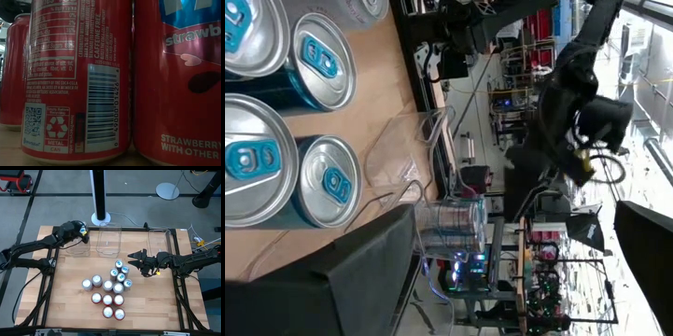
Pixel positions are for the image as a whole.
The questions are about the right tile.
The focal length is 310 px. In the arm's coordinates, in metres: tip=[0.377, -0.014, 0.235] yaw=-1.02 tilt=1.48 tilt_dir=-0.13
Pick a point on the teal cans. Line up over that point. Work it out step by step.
Teal cans: pixel (242, 168)
Going straight down, the gripper lands at: (255, 231)
Gap right in the image ≈ -0.016 m
Gap up in the image ≈ 0.019 m
Image right, in the arm's axes = (cos(yaw), sin(yaw)) = (cos(-1.02), sin(-1.02)) = (0.523, -0.852)
Image up, in the arm's axes = (-sin(yaw), cos(yaw)) = (0.852, 0.523)
Move = gap right × image right + gap up × image up = -0.016 × (0.523, -0.852) + 0.019 × (0.852, 0.523) = (0.008, 0.024) m
Goal = tip + move = (0.377, -0.014) + (0.008, 0.024) = (0.385, 0.010) m
Length of the move = √(0.008² + 0.024²) = 0.025 m
Already lined up (within 0.02 m)? 0.025 ≥ 0.02, so no
